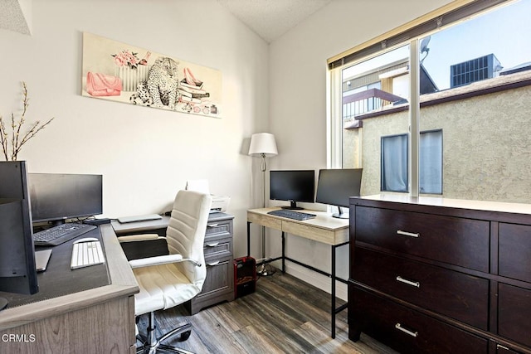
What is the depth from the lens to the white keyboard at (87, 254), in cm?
122.3
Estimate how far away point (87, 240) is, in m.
1.480
